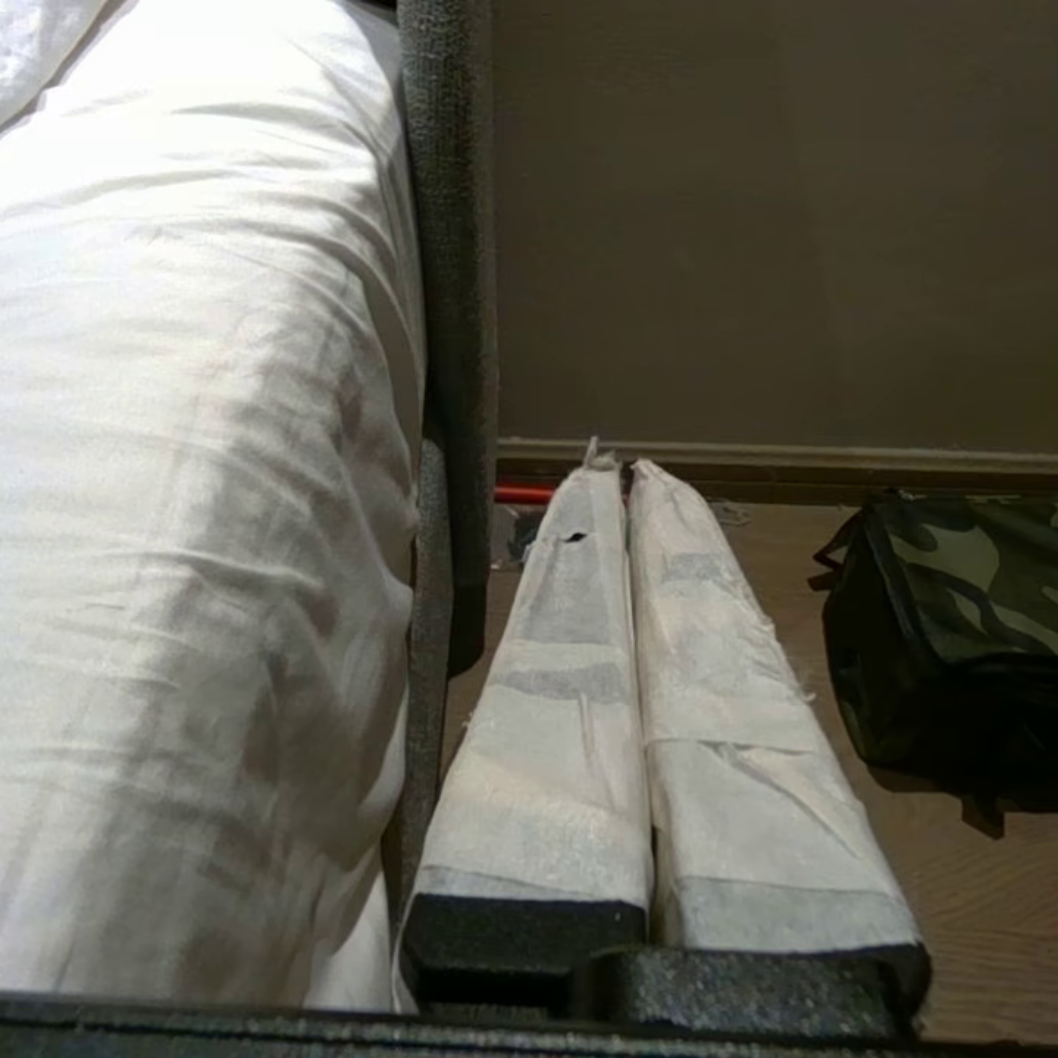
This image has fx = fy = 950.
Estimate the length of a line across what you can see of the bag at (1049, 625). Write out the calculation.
Actual size ~ 27.3 cm
Edges: (1047, 806), (1051, 499)
Size in the image = sqrt((1051 - 1047)**2 + (806 - 499)**2) = 307 px
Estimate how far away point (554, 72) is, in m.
0.774
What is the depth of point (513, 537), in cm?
104.2
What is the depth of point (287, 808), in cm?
31.5
